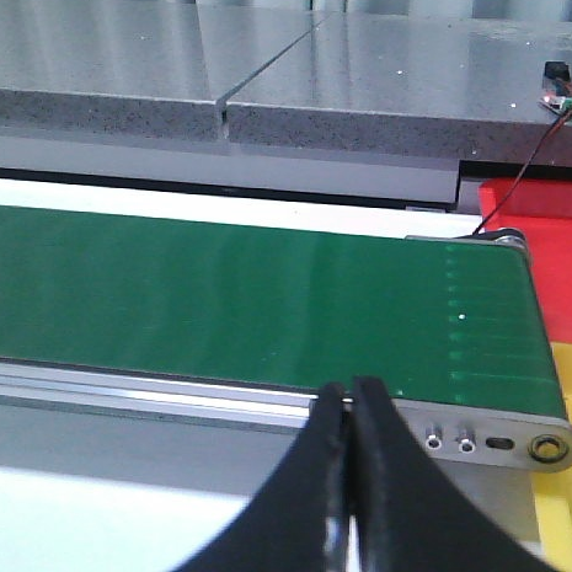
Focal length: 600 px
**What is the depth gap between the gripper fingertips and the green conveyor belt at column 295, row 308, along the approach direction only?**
19.3 cm

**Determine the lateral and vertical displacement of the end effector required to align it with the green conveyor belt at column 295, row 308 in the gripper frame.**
Left by 3.1 cm / down by 6.4 cm

